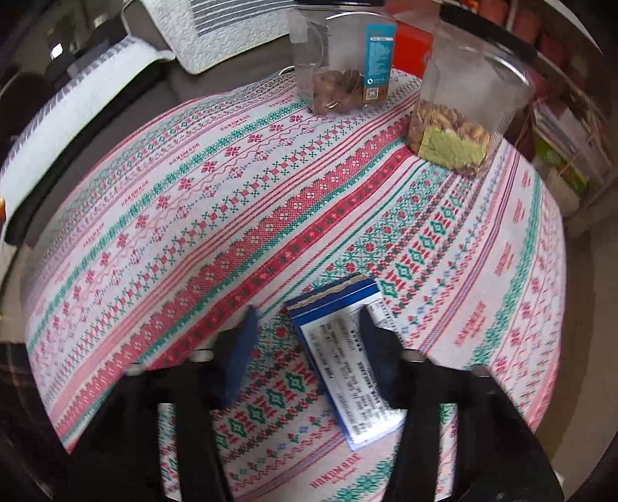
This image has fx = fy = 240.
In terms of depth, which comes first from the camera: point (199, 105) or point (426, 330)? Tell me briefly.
That would be point (426, 330).

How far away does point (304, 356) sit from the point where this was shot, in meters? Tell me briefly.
Approximately 0.154 m.

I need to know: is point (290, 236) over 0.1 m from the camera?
yes

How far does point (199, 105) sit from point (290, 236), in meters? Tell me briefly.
My estimate is 0.297 m.

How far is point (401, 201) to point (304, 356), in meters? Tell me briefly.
The distance is about 0.156 m.

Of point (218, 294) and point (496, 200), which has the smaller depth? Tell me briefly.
Looks like point (218, 294).

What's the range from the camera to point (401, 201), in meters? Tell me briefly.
The depth is 0.205 m.

